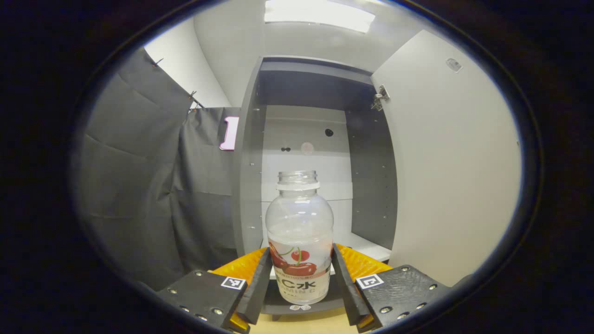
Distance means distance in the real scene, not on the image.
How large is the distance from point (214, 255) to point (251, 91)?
1044mm

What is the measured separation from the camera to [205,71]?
149.6 cm

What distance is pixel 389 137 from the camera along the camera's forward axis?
35.2cm

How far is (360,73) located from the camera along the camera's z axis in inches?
15.29

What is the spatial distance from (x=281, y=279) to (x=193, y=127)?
1221 millimetres

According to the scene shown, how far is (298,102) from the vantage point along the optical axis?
1.968ft

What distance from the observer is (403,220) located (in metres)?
0.274

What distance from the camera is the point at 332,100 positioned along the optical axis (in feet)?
1.817

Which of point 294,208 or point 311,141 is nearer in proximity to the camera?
point 294,208

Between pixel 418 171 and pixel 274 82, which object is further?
pixel 274 82

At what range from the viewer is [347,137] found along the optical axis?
631mm

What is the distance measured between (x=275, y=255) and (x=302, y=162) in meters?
0.496

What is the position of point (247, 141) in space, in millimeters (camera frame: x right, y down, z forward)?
(-105, -65, 307)

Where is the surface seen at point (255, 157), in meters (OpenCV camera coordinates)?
(-0.116, -0.033, 0.415)

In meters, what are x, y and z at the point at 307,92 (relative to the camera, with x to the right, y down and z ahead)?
(0.045, -0.324, 0.497)

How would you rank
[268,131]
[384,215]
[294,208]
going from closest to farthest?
[294,208]
[384,215]
[268,131]

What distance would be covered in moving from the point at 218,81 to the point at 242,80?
463 mm

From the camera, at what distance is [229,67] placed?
1.691m

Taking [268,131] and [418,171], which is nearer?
[418,171]

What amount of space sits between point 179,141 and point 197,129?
0.594 ft

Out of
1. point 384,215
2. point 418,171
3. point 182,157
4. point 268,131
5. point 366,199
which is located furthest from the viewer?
point 182,157

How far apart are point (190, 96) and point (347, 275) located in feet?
5.186

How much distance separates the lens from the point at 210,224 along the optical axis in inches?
29.52
